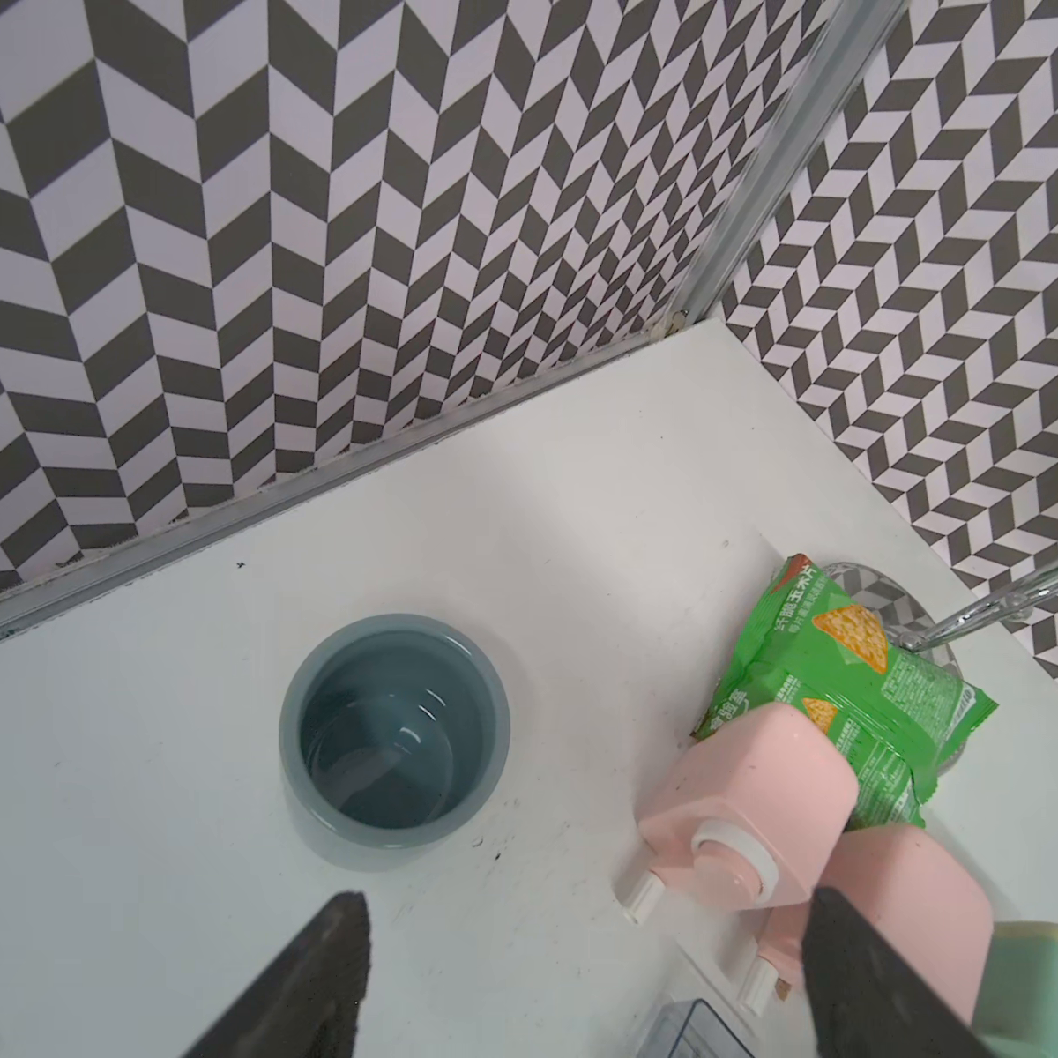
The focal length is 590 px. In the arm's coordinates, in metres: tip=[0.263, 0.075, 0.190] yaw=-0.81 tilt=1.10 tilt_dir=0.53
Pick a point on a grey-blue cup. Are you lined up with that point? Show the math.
Grey-blue cup: at (396, 733)
Where the gripper would land, going straight down: (370, 957)
Gap right in the picture ≈ -0.005 m, after correcting for the viewing angle (in raw pixels, the point is right of the landing spot)
Gap up in the picture ≈ 0.079 m
Picture right, in the arm's axes = (cos(yaw), sin(yaw)) = (cos(-0.81), sin(-0.81)) = (0.689, -0.724)
Picture up, in the arm's axes = (-sin(yaw), cos(yaw)) = (0.724, 0.689)
Move = gap right · picture right + gap up · picture up = -0.005 · (0.689, -0.724) + 0.079 · (0.724, 0.689) = (0.054, 0.058) m
Goal = tip + move = (0.263, 0.075) + (0.054, 0.058) = (0.317, 0.133) m
Length of the move = √(0.054² + 0.058²) = 0.079 m
Lined up (within 0.02 m)? 0.079 ≥ 0.02, so no
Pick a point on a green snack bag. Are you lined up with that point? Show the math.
Green snack bag: at (841, 677)
Where the gripper would land, going straight down: (370, 957)
Gap right in the picture ≈ 0.216 m
Gap up in the picture ≈ 0.121 m
Picture right, in the arm's axes = (cos(yaw), sin(yaw)) = (cos(-0.81), sin(-0.81)) = (0.689, -0.724)
Picture up, in the arm's axes = (-sin(yaw), cos(yaw)) = (0.724, 0.689)
Move = gap right · picture right + gap up · picture up = 0.216 · (0.689, -0.724) + 0.121 · (0.724, 0.689) = (0.236, -0.073) m
Goal = tip + move = (0.263, 0.075) + (0.236, -0.073) = (0.499, 0.002) m
Length of the move = √(0.236² + (-0.073)²) = 0.247 m
Lined up (within 0.02 m)? 0.247 ≥ 0.02, so no
